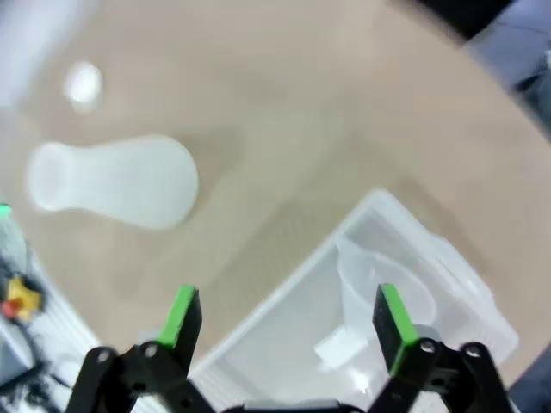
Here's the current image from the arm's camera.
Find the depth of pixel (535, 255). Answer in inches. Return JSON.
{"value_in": 10.8}
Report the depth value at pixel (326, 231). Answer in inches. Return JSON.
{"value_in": 12.4}
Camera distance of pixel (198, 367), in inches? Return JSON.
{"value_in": 13.6}
